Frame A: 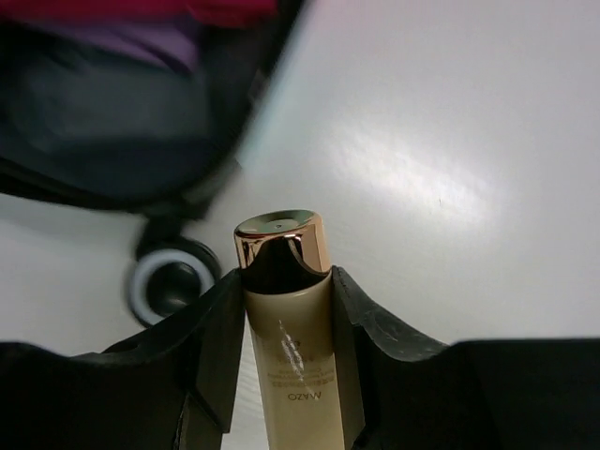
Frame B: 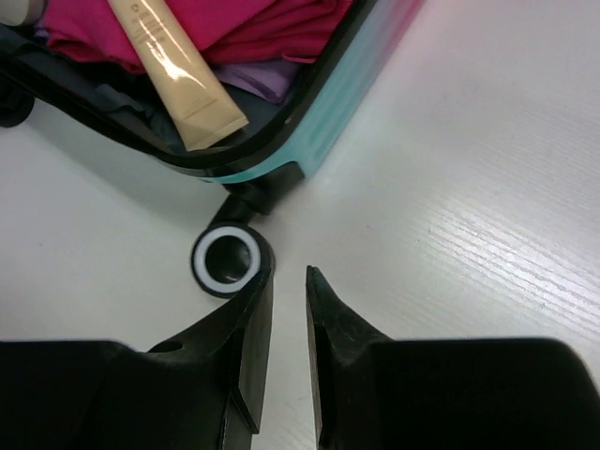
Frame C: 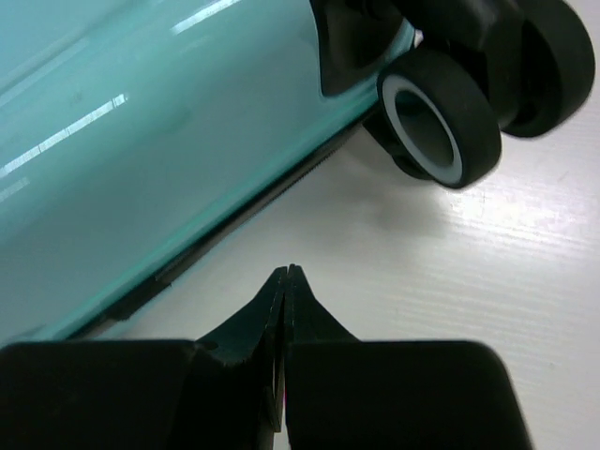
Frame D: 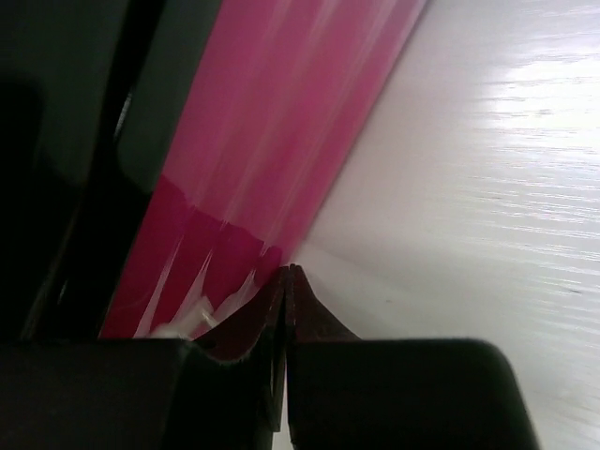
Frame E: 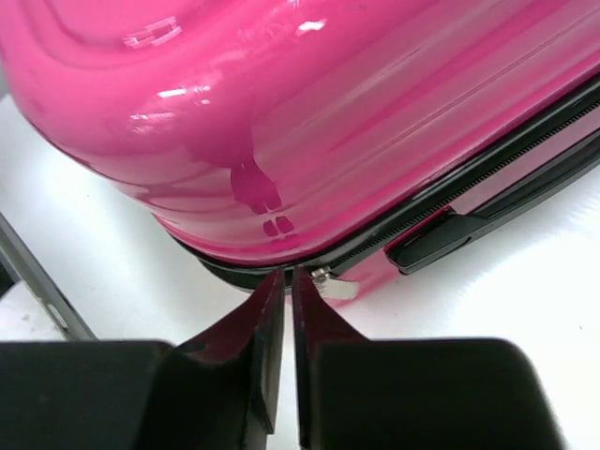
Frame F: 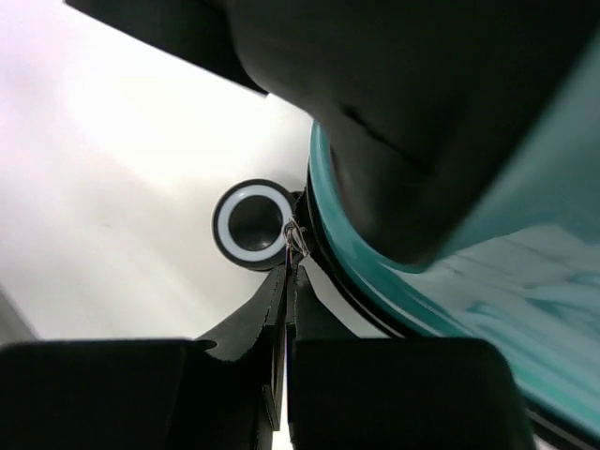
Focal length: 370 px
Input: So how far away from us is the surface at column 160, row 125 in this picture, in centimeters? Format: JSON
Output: {"estimate_cm": 30.4}
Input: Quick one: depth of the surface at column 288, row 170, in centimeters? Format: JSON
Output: {"estimate_cm": 27.4}
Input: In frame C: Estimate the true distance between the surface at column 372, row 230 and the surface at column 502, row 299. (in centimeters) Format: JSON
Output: {"estimate_cm": 9.6}
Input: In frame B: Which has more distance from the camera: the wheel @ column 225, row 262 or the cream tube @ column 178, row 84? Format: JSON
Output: {"estimate": "wheel"}
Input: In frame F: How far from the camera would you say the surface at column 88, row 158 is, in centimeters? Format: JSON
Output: {"estimate_cm": 30.5}
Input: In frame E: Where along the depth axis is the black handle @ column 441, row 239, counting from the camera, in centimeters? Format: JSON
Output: {"estimate_cm": 20.4}
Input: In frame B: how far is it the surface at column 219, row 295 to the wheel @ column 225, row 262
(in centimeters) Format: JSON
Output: {"estimate_cm": 2.5}
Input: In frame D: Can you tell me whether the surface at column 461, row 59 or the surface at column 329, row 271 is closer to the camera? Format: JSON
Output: {"estimate": "surface at column 461, row 59"}
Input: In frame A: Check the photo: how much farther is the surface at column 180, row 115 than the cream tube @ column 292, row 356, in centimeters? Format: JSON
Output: {"estimate_cm": 12.4}
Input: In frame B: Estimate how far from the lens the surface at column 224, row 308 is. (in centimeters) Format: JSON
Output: {"estimate_cm": 10.0}
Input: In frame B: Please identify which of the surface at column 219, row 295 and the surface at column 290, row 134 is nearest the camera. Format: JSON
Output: {"estimate": "surface at column 290, row 134"}
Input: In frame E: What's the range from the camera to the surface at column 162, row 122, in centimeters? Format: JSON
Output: {"estimate_cm": 9.7}
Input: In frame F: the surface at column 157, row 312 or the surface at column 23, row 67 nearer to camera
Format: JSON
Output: {"estimate": "surface at column 157, row 312"}
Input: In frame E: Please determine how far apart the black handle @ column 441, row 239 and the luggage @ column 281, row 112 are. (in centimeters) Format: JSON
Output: {"estimate_cm": 13.7}
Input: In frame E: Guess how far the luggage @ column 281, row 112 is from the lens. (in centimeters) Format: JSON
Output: {"estimate_cm": 10.2}
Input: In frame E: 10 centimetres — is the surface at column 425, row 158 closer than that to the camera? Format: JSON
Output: {"estimate": false}
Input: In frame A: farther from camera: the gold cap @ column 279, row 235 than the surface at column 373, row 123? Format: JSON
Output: {"estimate": false}
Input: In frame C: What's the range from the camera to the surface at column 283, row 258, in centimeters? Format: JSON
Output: {"estimate_cm": 27.7}
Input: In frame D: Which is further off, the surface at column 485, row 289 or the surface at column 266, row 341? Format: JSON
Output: {"estimate": "surface at column 485, row 289"}
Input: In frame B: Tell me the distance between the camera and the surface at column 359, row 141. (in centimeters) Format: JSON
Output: {"estimate_cm": 30.6}
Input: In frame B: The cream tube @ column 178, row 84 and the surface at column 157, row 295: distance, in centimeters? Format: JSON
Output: {"estimate_cm": 17.4}
